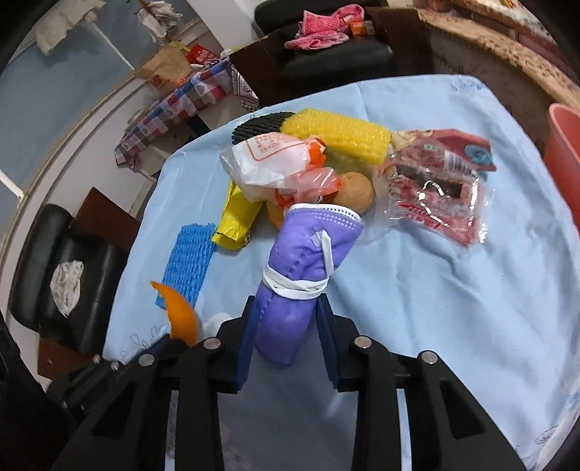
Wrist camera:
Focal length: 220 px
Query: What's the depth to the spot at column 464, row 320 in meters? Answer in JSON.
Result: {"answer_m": 0.092}
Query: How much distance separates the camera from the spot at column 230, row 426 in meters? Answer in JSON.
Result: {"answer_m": 0.115}
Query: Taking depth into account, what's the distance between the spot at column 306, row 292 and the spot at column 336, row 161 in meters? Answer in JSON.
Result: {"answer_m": 0.093}
